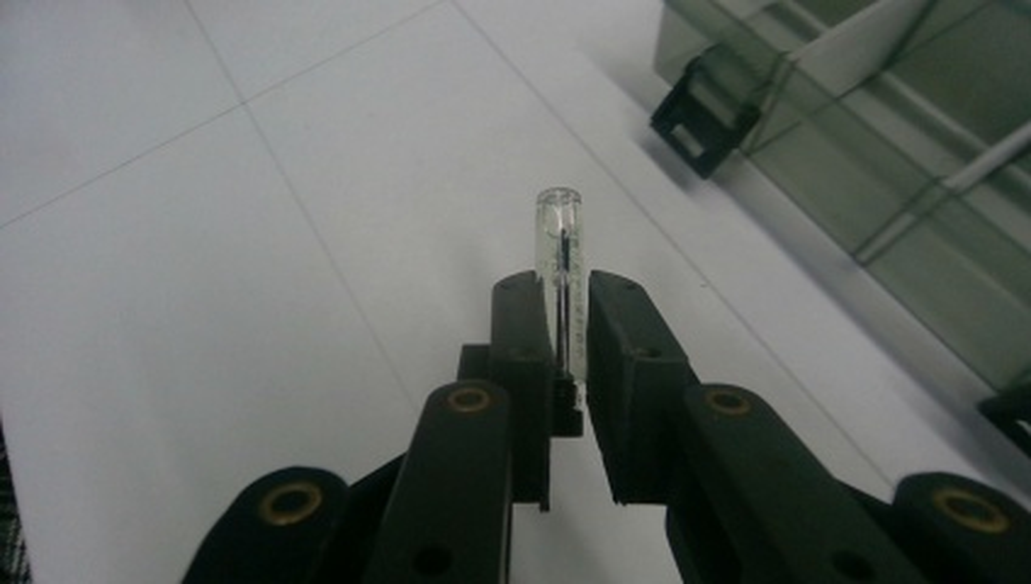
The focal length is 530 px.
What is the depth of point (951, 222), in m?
0.119
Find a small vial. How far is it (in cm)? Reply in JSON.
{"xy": [560, 229], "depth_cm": 9.4}
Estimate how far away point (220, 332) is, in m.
0.163
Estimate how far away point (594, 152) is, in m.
0.179
